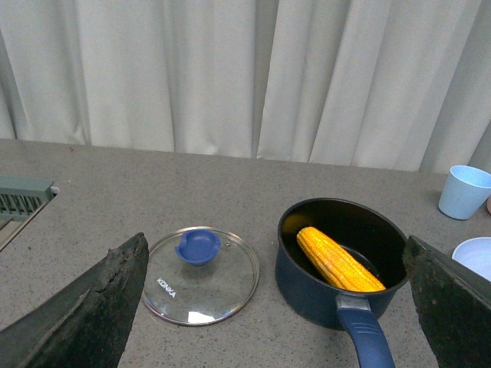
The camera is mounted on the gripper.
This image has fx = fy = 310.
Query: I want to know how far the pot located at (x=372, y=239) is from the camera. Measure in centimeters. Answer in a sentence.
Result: The pot sits 44.6 cm from the camera.
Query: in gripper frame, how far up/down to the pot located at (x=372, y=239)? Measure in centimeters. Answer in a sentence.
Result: The up/down offset of the pot located at (x=372, y=239) from the tool axis, in the gripper's own frame, is 22.0 cm down.
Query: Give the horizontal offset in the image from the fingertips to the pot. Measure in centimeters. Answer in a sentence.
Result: The left/right gap between the gripper fingers and the pot measures 17.6 cm right.
